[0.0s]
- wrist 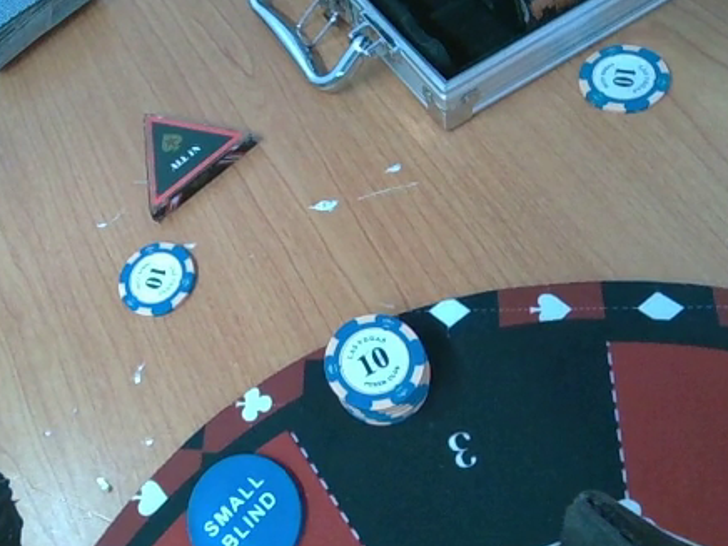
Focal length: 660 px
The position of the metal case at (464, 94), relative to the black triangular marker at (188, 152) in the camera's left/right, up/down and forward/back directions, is 5 inches to the right, 1 inch up and 1 inch back.
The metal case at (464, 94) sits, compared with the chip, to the right in the photo.
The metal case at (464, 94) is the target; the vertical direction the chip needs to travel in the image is up.
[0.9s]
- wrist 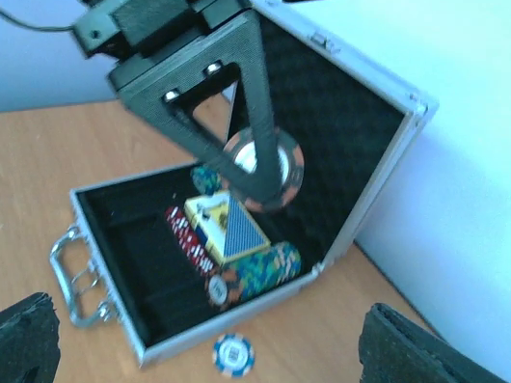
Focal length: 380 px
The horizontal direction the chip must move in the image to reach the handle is left.
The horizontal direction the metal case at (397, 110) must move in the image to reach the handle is left.
